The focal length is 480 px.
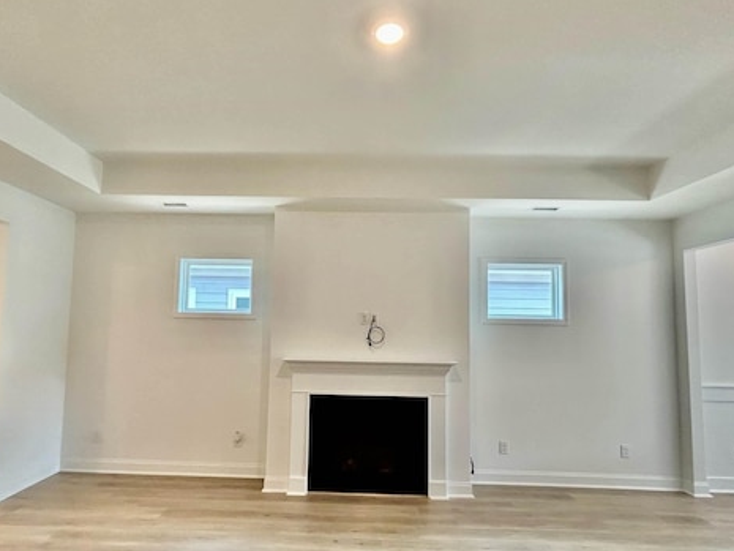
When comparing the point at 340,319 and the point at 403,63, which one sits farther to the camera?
the point at 340,319

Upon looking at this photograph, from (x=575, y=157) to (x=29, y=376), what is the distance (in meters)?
5.11

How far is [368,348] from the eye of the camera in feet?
15.0

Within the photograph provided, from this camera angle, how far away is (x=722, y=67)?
272cm

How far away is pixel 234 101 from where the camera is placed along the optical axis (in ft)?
10.1

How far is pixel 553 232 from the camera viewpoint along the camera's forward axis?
505cm

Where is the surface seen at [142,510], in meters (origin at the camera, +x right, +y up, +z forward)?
(-1.79, -1.87, 3.63)

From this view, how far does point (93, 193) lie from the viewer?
412 centimetres

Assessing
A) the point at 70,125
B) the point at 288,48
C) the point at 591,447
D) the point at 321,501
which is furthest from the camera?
the point at 591,447

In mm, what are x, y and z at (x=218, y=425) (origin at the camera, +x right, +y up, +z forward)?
(-1498, -1513, 4681)

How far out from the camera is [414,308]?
4604 mm

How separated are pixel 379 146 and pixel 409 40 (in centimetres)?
135

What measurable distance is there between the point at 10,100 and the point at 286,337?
2761 millimetres

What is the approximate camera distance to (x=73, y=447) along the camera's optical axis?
4633 mm

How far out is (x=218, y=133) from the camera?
3560mm

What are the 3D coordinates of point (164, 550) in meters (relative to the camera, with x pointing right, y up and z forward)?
(-1.31, -1.78, 2.96)

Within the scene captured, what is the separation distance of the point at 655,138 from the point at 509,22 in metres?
1.97

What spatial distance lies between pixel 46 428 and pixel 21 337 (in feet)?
3.27

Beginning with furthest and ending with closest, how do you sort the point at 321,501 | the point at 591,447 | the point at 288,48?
the point at 591,447 → the point at 321,501 → the point at 288,48

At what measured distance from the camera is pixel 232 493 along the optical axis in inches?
163

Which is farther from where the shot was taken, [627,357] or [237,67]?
[627,357]

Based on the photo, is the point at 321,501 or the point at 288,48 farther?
the point at 321,501

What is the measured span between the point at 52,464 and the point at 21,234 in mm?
2272
